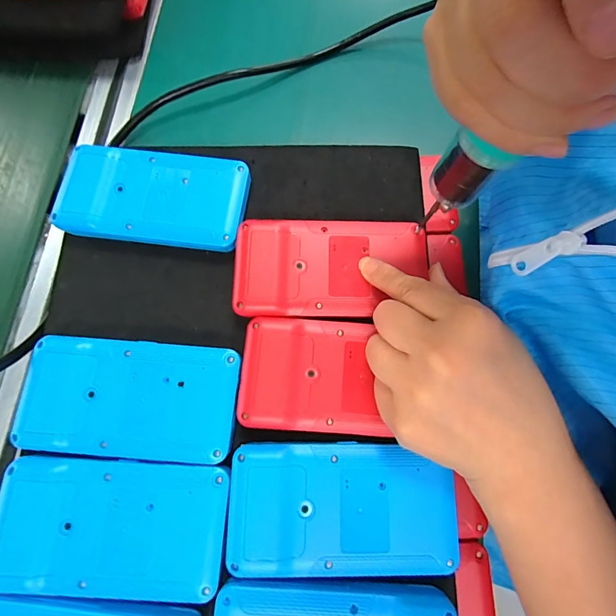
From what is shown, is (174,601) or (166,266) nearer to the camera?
(174,601)

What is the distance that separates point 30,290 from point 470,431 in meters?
0.323

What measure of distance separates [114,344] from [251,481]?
0.112 m

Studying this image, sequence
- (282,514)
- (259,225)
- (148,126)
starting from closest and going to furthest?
(282,514) < (259,225) < (148,126)

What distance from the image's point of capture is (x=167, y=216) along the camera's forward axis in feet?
0.812

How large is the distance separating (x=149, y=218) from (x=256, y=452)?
15.7 cm

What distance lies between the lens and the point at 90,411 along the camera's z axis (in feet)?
0.759

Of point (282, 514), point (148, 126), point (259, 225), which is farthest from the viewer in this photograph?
point (148, 126)

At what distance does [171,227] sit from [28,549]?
0.186 metres

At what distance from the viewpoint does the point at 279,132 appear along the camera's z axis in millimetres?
342

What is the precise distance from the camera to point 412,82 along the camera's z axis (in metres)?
0.327

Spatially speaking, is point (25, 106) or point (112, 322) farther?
point (25, 106)

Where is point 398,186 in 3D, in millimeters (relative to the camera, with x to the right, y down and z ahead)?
(65, -87, 261)

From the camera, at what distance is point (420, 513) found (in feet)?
0.709

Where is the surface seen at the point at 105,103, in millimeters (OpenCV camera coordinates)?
(-179, -183, 334)

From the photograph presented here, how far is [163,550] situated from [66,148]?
1.049ft

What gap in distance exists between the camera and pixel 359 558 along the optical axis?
0.705 ft

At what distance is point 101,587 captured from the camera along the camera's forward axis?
0.221m

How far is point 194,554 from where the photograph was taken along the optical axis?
0.719 ft

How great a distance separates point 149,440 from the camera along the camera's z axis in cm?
22.9

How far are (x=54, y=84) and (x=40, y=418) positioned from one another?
0.303 meters

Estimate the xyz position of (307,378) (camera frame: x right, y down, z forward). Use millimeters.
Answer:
(1, 39, 227)

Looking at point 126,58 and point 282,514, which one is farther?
point 126,58
